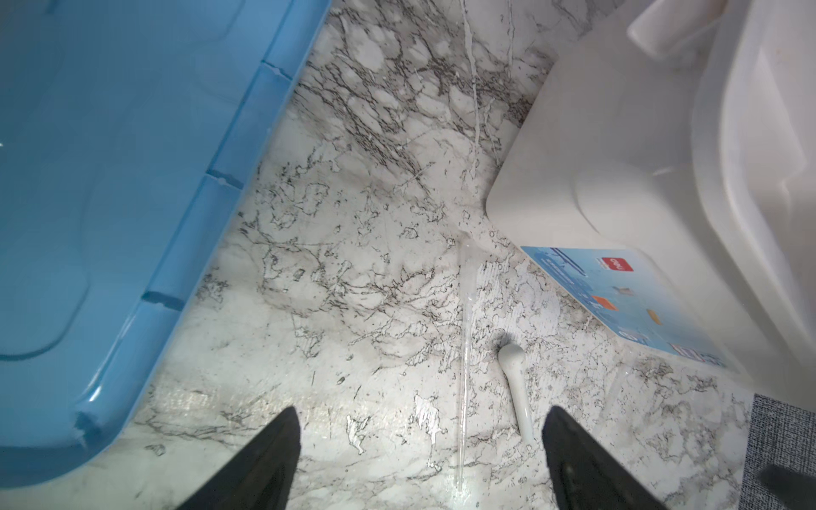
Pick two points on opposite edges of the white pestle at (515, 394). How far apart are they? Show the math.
Actual span: about 9.5 cm
Opposite edges: (509, 343), (521, 436)
Apparent span = sqrt((521 - 509)^2 + (436 - 343)^2) = 94 px
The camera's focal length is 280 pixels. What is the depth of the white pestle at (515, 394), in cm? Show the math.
Depth = focal length * actual span / apparent span = 280 * 9.5 / 94 = 28.3 cm
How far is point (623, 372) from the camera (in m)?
0.358
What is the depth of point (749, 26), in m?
0.102
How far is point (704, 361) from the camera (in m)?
0.254
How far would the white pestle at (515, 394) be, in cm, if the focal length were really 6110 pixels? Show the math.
Depth = focal length * actual span / apparent span = 6110 * 9.5 / 94 = 617.5 cm
